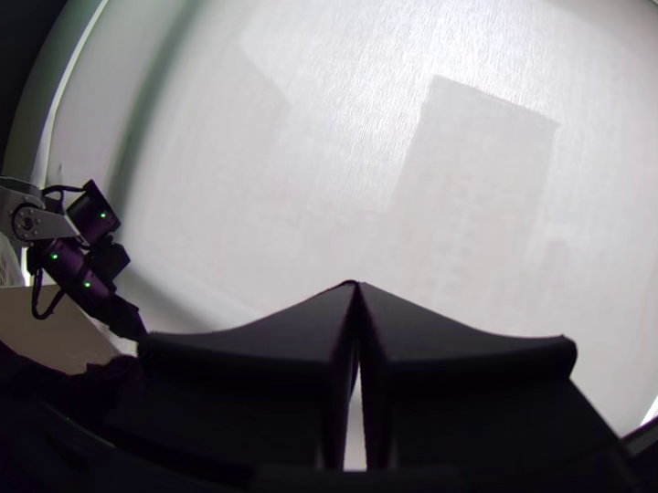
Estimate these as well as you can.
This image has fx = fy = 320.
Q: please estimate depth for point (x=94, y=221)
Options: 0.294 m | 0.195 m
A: 0.294 m
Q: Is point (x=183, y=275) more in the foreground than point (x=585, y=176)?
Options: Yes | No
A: No
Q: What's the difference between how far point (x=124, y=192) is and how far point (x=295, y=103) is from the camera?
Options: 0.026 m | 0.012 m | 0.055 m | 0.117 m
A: 0.117 m
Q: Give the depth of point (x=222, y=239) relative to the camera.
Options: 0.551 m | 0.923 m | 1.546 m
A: 0.551 m
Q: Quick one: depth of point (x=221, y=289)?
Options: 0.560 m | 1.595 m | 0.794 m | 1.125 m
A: 0.560 m
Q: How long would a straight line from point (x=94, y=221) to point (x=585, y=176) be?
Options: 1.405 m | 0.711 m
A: 0.711 m
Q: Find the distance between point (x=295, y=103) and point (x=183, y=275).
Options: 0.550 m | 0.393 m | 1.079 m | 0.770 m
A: 0.393 m
